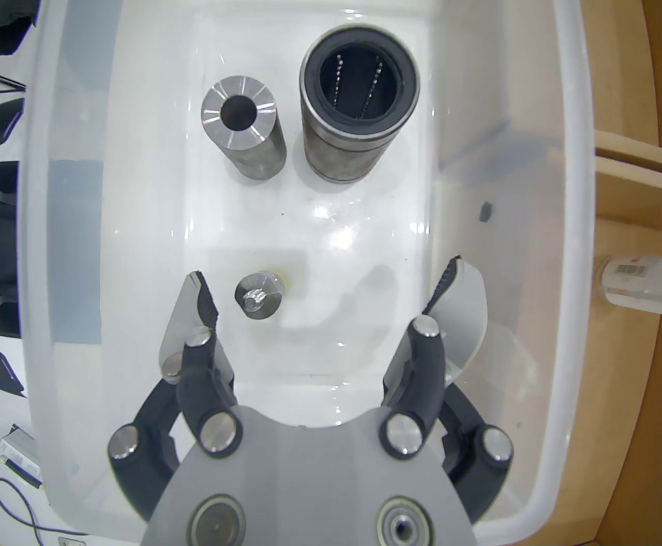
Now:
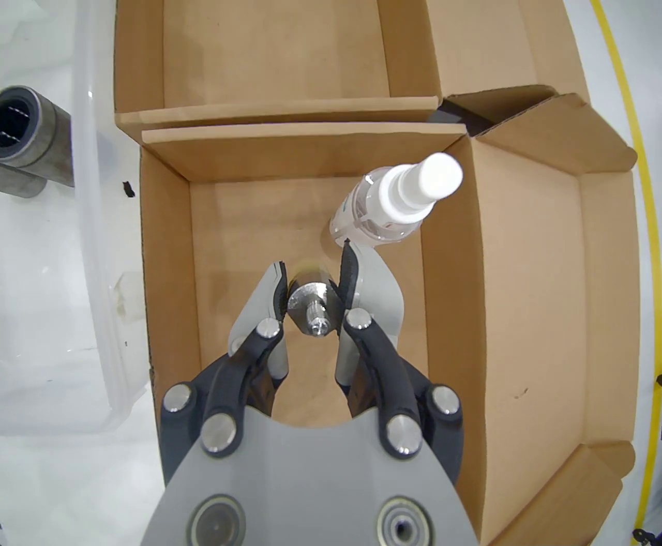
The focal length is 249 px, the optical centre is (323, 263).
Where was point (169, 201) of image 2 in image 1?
hidden
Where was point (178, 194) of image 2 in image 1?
hidden
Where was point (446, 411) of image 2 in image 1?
on the gripper
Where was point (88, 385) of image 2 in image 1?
[296, 418]
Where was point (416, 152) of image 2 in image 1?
out of view
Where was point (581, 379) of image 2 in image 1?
out of view
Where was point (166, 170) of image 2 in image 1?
hidden
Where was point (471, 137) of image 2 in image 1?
out of view
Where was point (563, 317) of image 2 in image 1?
out of view
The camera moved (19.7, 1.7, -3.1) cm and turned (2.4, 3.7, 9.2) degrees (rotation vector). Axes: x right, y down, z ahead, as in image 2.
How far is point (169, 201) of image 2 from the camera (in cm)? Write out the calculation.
In image 1: hidden, so can't triangulate
Estimated depth: about 17.7 cm
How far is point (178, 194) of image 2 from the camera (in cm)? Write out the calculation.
In image 1: hidden, so can't triangulate
Estimated depth: about 19.0 cm
